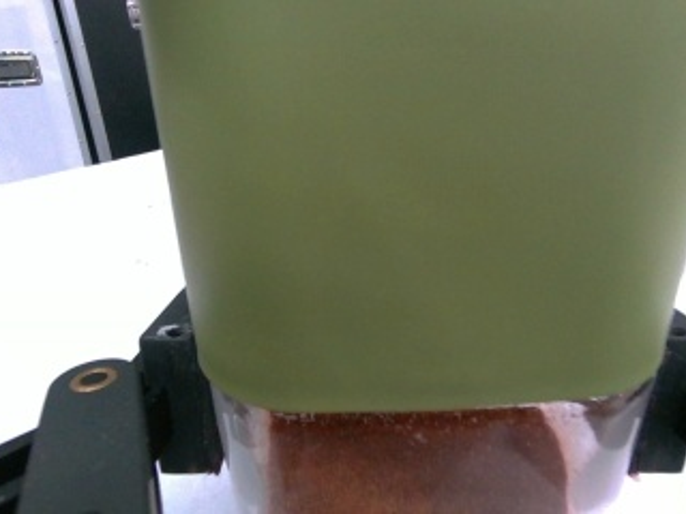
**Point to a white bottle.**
I'd need a view that shows the white bottle, and this one doesn't.

